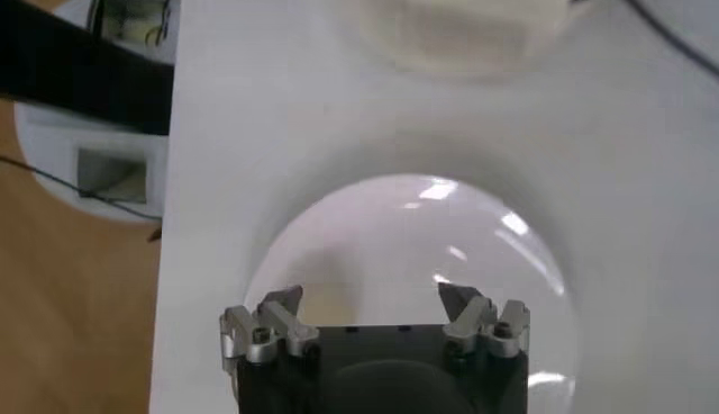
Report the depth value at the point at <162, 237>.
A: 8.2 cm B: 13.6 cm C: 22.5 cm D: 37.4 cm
D: 37.4 cm
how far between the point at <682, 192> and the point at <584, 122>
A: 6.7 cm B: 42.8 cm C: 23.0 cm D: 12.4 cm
D: 12.4 cm
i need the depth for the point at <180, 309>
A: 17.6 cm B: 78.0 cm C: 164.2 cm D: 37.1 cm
D: 37.1 cm
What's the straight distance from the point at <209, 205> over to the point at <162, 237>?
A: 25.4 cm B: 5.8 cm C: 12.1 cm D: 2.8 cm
B: 5.8 cm
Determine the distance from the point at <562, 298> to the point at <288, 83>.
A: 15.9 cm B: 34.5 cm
B: 34.5 cm
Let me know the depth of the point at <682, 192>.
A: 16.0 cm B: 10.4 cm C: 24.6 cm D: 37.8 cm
D: 37.8 cm
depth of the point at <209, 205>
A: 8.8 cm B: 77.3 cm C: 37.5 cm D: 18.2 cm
C: 37.5 cm
